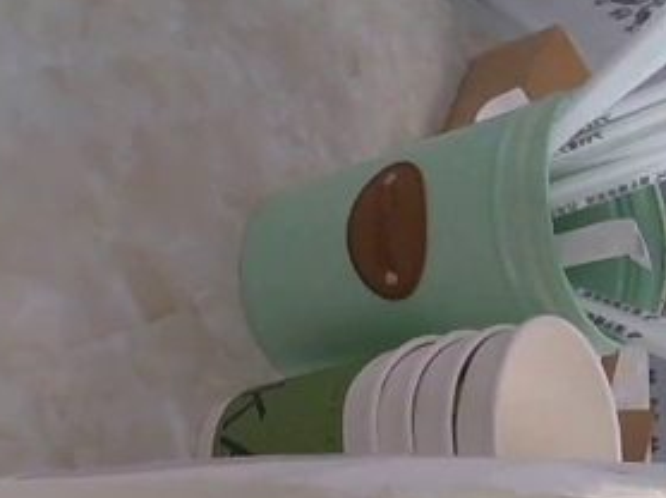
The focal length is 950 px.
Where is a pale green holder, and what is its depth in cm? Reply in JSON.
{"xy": [492, 269], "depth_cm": 35.3}
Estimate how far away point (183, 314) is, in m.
0.42
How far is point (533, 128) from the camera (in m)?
0.35
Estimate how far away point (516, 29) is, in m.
0.68
